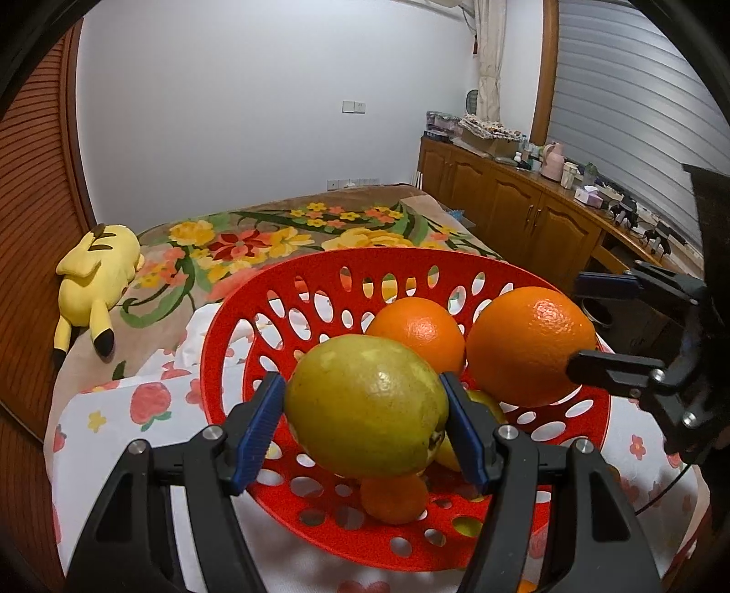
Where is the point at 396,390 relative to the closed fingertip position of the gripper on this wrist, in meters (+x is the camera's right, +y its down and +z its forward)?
(0.011, -0.007, -0.044)

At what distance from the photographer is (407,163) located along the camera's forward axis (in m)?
2.047

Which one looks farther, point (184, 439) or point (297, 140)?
point (297, 140)

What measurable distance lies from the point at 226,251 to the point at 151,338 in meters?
0.430

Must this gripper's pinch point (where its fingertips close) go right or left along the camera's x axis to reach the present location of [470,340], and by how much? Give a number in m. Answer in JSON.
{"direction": "right", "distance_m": 0.069}

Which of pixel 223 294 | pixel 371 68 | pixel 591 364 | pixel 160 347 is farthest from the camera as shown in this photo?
pixel 371 68

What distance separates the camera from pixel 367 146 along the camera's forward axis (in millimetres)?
1837

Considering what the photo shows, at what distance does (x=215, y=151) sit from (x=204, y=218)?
0.774 meters

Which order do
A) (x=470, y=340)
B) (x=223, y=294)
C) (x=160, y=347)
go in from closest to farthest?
(x=470, y=340), (x=160, y=347), (x=223, y=294)

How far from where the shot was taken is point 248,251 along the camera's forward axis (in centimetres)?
88.4

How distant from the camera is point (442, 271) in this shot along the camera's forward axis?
24.2 cm

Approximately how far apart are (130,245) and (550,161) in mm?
2040

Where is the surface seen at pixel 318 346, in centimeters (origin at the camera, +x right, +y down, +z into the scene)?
(-1.7, 1.7, 10.5)

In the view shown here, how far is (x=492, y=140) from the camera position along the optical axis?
1332 mm

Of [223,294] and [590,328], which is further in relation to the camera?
[223,294]

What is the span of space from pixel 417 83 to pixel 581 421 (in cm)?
227.2

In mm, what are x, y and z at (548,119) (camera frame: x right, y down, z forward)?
(1247, -1232, 1269)

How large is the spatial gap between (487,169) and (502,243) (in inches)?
18.20

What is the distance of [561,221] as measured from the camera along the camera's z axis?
3.585 ft

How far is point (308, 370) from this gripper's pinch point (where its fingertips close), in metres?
0.041

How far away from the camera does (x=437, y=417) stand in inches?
3.46

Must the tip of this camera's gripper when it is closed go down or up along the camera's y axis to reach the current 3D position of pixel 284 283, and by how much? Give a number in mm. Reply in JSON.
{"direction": "up", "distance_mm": 48}

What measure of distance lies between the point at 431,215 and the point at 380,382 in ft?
4.014

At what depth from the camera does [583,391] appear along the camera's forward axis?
136mm

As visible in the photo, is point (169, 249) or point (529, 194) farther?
point (529, 194)

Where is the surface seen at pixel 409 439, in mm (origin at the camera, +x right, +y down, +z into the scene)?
(15, 43, 81)

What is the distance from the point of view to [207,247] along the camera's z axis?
0.890 metres
